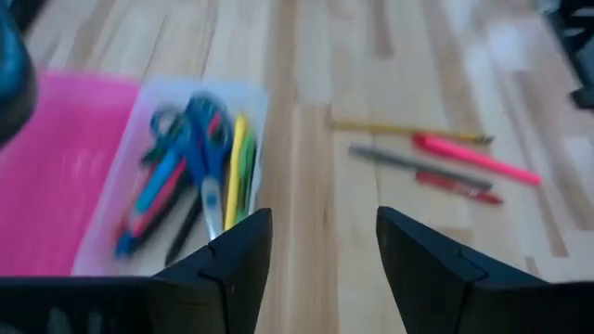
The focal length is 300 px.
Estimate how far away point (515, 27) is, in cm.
43.1
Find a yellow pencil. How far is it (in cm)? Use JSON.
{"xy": [339, 124], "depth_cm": 34.3}
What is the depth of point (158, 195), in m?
0.280
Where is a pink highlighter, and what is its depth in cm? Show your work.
Location: (430, 143)
Edge pixels: (413, 138), (540, 180)
Span in pixels = sqrt((540 - 413)^2 + (180 - 138)^2) = 134 px
Real span: about 13.8 cm
Depth = focal length * real span / span in pixels = 300 * 13.8 / 134 = 30.9 cm
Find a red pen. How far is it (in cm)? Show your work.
Location: (436, 180)
Edge pixels: (416, 174), (502, 202)
Span in pixels = sqrt((502 - 416)^2 + (202 - 174)^2) = 90 px
Real span: about 9.0 cm
Depth = focal length * real span / span in pixels = 300 * 9.0 / 90 = 30.0 cm
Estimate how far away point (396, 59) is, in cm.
39.3
